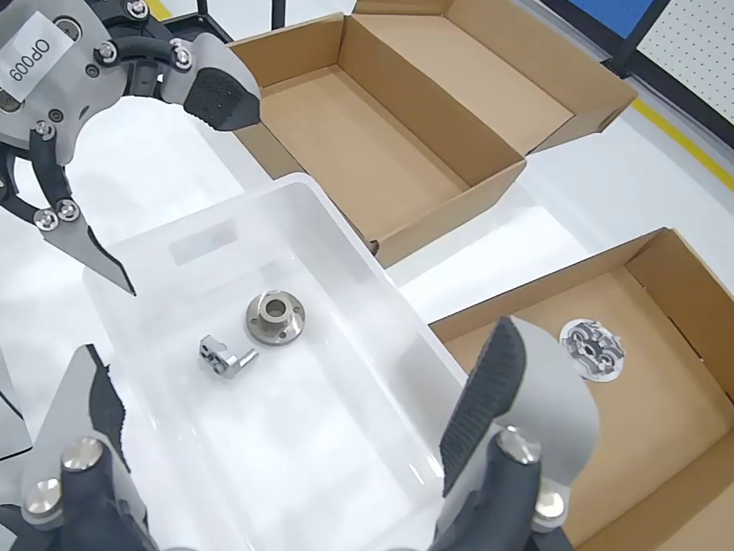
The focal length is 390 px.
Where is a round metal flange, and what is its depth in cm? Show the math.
Position in the image: (275, 319)
Edges: (246, 318), (304, 318)
Span in pixels = 304 − 246 = 58 px
Real span ≈ 5.5 cm
Distance from the camera = focal length × real span / span in pixels = 390 × 5.5 / 58 = 37.0 cm
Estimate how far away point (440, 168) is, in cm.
47.8
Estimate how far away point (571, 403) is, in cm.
7.8
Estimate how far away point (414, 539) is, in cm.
30.5
